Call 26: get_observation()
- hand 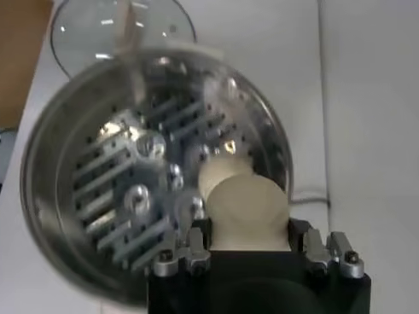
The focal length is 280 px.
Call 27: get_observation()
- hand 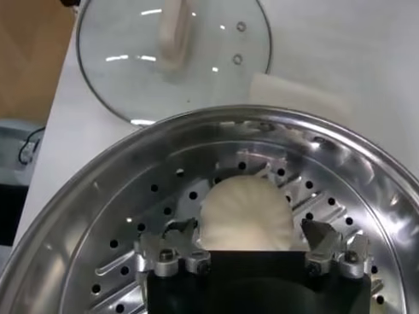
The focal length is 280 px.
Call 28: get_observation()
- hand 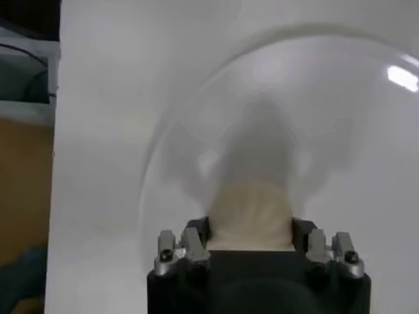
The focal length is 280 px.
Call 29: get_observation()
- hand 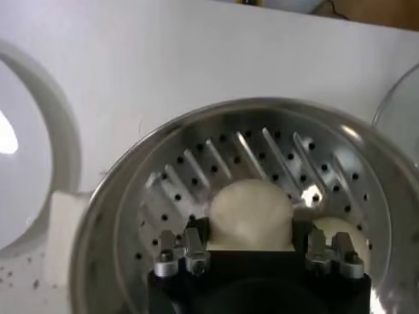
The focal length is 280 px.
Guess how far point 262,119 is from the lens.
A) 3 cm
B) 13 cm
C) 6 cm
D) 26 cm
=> D) 26 cm
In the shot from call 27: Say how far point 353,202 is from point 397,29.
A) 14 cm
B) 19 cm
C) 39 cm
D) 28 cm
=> C) 39 cm
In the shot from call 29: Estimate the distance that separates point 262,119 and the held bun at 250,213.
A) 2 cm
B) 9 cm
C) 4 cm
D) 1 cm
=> B) 9 cm
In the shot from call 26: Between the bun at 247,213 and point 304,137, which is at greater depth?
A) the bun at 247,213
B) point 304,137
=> B) point 304,137
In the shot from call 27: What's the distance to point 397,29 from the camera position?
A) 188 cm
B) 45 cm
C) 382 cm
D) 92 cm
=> B) 45 cm
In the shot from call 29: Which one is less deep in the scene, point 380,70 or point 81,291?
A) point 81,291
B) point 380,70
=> A) point 81,291
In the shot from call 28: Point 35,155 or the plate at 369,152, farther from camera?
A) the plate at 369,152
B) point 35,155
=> B) point 35,155
